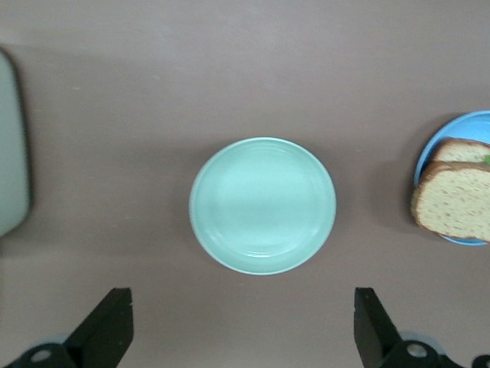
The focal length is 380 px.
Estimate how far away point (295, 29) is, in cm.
50.2
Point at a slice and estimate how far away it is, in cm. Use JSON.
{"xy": [463, 200], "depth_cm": 50.7}
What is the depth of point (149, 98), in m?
0.505
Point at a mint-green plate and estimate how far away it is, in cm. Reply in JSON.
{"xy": [262, 198], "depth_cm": 53.8}
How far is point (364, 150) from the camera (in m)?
0.542
